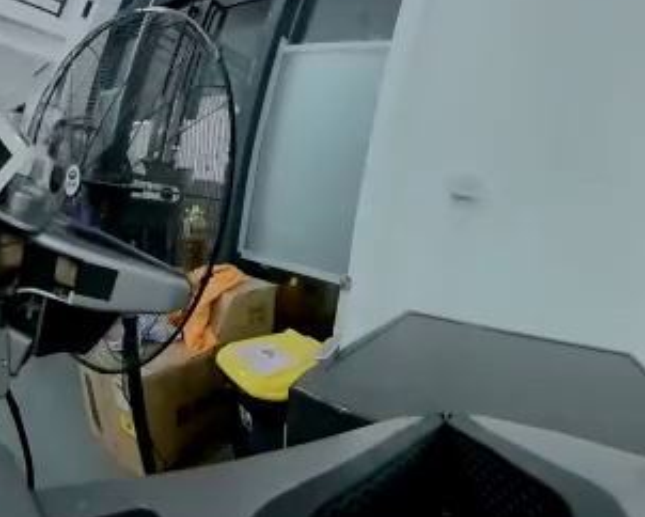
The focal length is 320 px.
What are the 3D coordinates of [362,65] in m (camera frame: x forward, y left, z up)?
(1.531, -0.145, 0.985)

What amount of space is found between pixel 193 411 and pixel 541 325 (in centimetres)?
132.4

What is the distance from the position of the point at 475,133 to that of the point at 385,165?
1.083ft

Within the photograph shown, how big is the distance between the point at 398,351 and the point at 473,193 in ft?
2.133

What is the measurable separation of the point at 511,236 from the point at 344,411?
805mm

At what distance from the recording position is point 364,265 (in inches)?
46.13

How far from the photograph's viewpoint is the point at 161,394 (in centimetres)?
113.1

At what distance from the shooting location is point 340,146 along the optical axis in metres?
1.599

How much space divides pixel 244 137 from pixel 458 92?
49.33 inches

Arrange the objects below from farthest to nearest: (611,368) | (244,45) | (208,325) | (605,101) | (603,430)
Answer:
(244,45) → (208,325) → (605,101) → (611,368) → (603,430)

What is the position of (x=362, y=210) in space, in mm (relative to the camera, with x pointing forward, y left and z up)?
(1160, -136, 173)

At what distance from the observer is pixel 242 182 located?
1902mm

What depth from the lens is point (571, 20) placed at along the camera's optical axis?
722mm

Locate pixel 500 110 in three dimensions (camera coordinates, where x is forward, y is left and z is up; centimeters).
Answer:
(88.6, -54.8, 50.3)

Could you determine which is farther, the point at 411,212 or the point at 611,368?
the point at 411,212

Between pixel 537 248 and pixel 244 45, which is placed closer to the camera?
pixel 537 248

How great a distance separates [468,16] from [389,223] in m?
0.823

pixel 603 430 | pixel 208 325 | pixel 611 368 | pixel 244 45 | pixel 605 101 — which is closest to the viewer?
pixel 603 430

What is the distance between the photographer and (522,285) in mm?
874

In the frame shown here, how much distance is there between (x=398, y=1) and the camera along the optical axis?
147.9 centimetres

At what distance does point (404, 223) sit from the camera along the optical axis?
3.576 feet

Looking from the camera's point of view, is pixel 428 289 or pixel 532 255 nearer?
pixel 532 255

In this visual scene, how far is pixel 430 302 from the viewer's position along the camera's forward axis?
3.445ft
